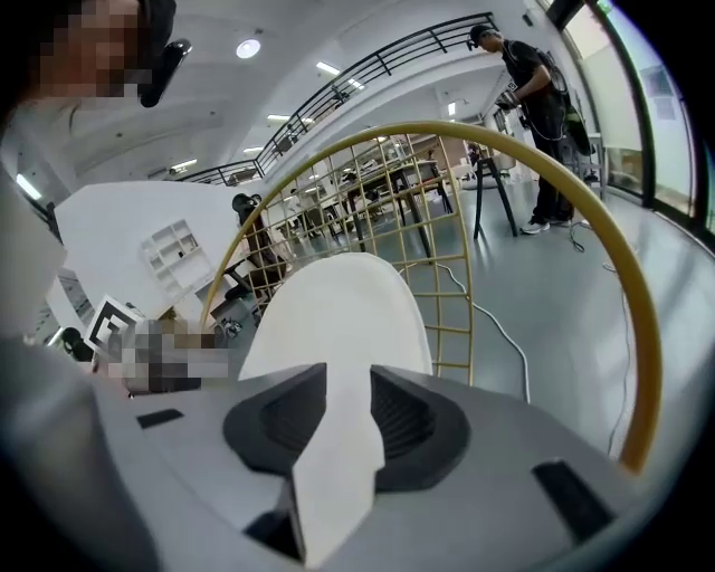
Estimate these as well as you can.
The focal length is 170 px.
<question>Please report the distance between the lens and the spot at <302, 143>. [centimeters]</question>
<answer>Approximately 339.0 cm.</answer>
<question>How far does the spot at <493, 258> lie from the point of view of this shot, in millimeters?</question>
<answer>It's 914 mm away.</answer>
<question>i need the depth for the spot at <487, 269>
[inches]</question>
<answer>Maybe 33.7 in.</answer>
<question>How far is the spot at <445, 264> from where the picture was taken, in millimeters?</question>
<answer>1103 mm from the camera.</answer>
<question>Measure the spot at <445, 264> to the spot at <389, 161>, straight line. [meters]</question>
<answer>Estimated: 3.250 m.</answer>
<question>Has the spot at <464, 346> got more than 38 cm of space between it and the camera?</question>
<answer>Yes.</answer>
